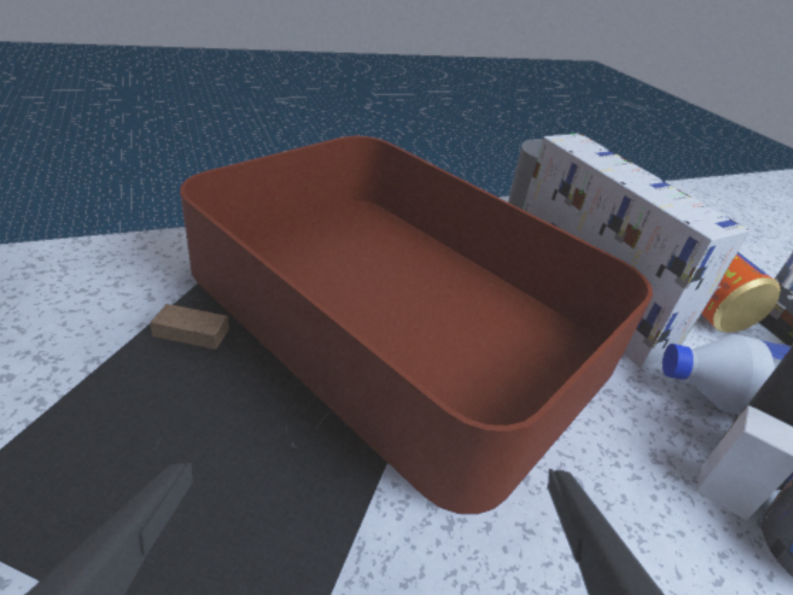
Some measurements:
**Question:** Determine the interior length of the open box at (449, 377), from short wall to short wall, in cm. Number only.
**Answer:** 37.8

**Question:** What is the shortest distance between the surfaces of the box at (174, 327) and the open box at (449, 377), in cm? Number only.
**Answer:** 1.2

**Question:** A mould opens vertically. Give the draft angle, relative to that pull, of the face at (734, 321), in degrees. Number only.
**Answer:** 0

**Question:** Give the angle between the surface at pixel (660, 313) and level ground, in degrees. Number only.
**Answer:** 90

